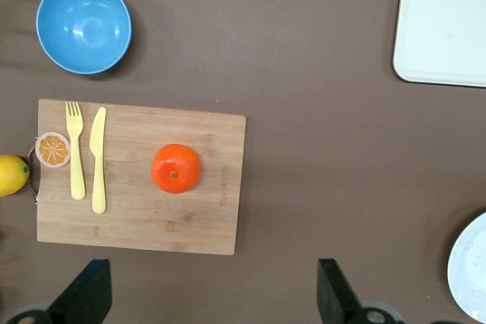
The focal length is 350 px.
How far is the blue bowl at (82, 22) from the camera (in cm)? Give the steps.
True size ≈ 13.1 cm
Edge pixels: (36, 25), (130, 25)
Size in pixels = 130 - 36 = 94 px
Depth = focal length · true size / size in pixels = 350 · 13.1 / 94 = 48.8 cm
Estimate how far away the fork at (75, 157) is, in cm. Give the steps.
True size ≈ 15.8 cm
Edge pixels: (74, 101), (76, 199)
Size in pixels = √((76 - 74)² + (199 - 101)²) = 98 px
Depth = focal length · true size / size in pixels = 350 · 15.8 / 98 = 56.4 cm
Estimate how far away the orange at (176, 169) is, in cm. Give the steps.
True size ≈ 7.4 cm
Edge pixels: (176, 144), (176, 193)
Size in pixels = 193 - 144 = 49 px
Depth = focal length · true size / size in pixels = 350 · 7.4 / 49 = 52.9 cm
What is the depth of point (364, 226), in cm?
60.5
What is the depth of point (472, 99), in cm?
58.3
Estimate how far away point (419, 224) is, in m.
0.61
